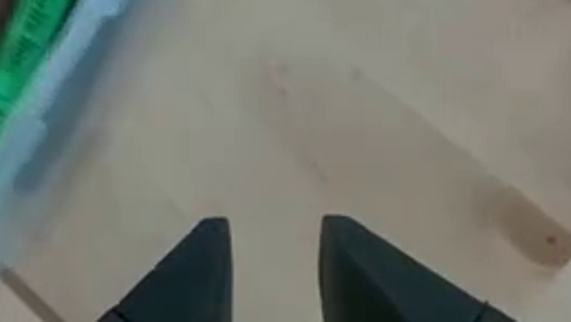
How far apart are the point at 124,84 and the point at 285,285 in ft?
0.185

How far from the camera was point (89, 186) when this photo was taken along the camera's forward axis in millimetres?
160

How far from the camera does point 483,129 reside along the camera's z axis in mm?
147

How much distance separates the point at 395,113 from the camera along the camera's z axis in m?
0.149

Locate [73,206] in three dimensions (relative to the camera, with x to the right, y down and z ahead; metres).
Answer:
(-0.049, 0.010, 0.161)

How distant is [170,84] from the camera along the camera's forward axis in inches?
6.15

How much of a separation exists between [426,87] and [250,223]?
0.046 meters

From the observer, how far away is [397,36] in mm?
149

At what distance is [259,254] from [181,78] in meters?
0.042

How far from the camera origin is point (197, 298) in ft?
0.253

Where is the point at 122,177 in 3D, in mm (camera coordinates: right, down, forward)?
(-37, 4, 159)

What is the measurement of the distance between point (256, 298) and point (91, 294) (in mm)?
38

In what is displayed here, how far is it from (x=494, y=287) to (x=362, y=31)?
0.190ft

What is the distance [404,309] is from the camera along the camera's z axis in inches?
3.03

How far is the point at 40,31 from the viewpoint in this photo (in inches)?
6.02

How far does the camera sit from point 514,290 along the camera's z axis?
0.148 metres

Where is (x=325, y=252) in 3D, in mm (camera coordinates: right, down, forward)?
(5, 13, 105)

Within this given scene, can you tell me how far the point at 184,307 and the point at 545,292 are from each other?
0.313 ft
